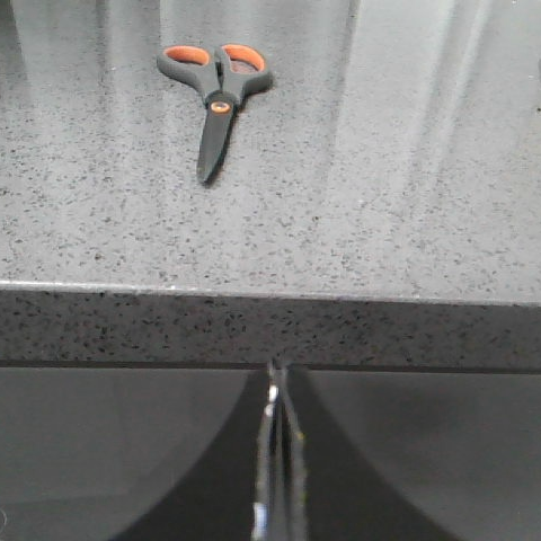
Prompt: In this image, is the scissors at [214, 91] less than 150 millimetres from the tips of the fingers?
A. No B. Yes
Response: A

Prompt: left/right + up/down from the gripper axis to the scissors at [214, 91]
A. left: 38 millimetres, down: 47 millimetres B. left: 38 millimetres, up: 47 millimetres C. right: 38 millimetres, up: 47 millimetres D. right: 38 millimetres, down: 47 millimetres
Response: B

